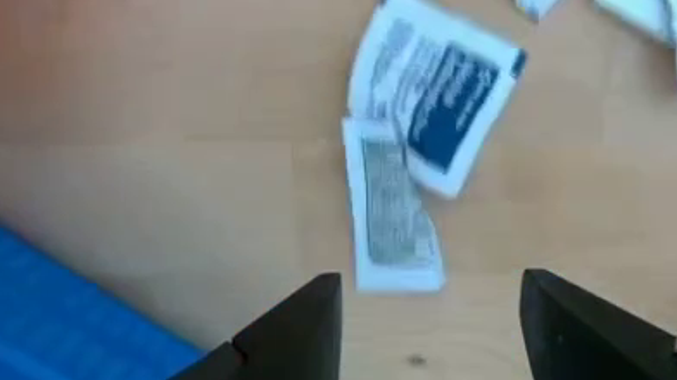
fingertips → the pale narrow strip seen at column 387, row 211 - 71 millimetres
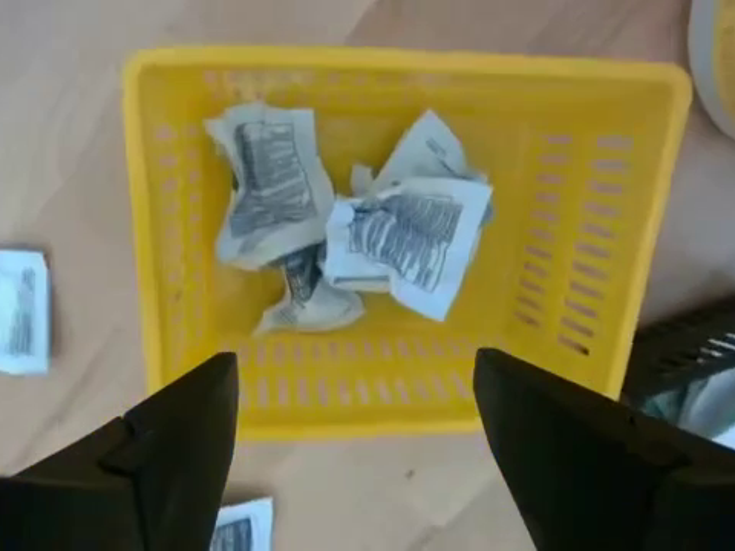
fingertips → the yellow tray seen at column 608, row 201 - 109 millimetres
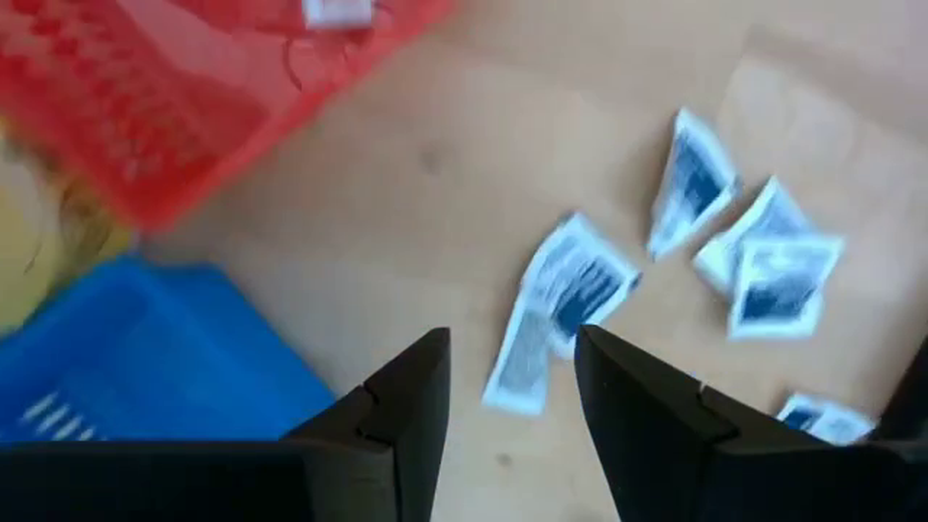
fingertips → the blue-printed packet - 108 millimetres
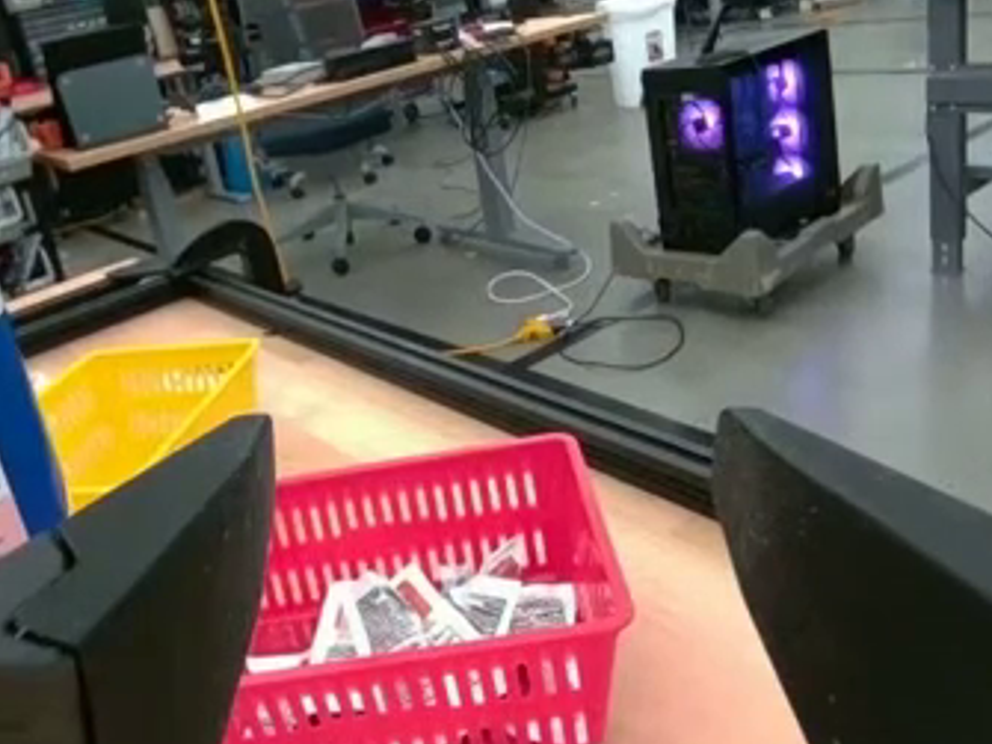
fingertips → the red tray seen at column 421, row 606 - 274 millimetres
